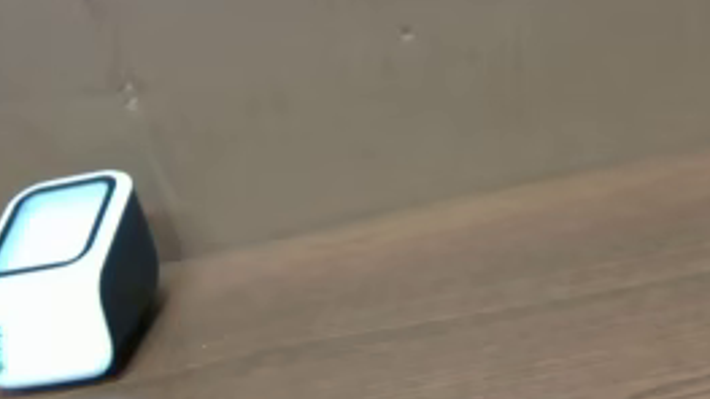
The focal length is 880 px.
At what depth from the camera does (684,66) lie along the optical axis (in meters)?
0.588

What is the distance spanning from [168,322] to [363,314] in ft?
0.441

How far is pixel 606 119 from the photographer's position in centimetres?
60.3

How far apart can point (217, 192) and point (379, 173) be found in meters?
0.117

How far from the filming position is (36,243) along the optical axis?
0.528 meters

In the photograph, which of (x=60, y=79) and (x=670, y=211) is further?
(x=60, y=79)

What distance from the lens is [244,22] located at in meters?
0.591

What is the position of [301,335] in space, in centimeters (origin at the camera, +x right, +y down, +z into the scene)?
(-3.1, 7.9, 50.1)

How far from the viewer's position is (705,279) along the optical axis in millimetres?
448

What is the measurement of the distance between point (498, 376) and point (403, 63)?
25.4cm

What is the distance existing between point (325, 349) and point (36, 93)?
0.286m

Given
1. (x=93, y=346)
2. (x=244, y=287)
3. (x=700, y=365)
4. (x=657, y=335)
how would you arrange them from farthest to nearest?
1. (x=244, y=287)
2. (x=93, y=346)
3. (x=657, y=335)
4. (x=700, y=365)

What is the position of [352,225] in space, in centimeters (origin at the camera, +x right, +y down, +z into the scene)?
(-0.1, 1.9, 62.6)

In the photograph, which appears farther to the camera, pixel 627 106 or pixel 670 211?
pixel 627 106

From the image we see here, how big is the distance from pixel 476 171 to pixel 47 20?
304mm

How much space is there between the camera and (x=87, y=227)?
1.727ft

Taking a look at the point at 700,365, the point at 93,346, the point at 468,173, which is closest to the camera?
the point at 700,365

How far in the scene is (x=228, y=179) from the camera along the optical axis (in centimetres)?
63.2

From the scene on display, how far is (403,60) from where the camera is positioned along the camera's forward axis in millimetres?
595

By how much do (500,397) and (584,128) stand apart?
266 millimetres

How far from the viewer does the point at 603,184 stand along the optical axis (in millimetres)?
584

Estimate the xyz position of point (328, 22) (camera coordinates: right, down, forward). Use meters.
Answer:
(-0.017, -0.114, 0.588)

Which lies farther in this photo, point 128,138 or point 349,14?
point 128,138
